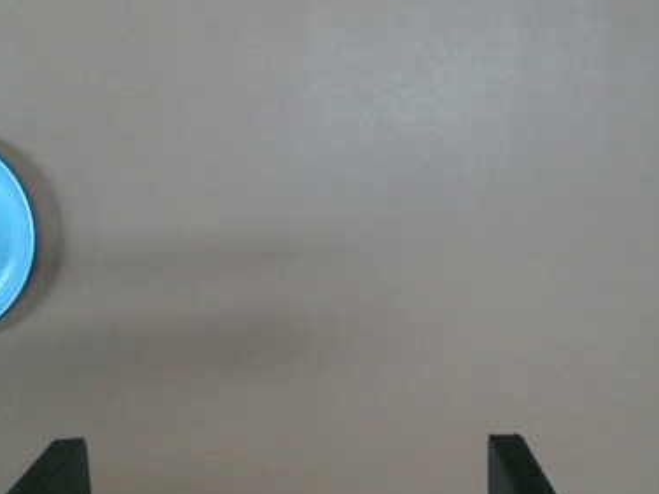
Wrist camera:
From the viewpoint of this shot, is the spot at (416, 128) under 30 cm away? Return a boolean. False
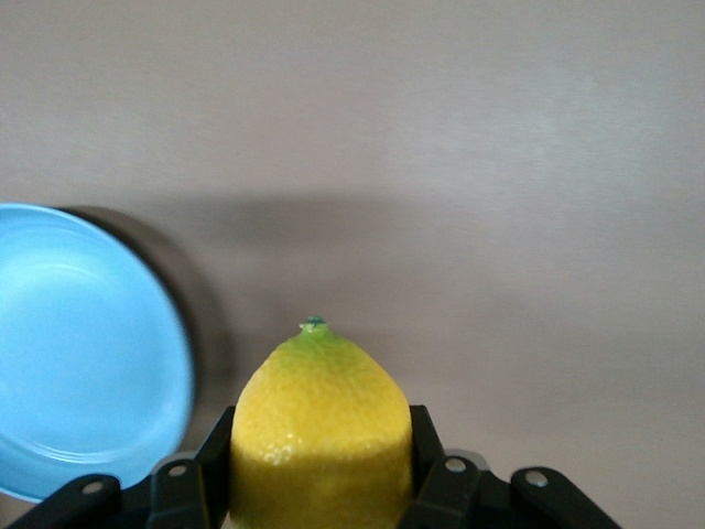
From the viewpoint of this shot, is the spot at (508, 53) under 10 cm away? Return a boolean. False
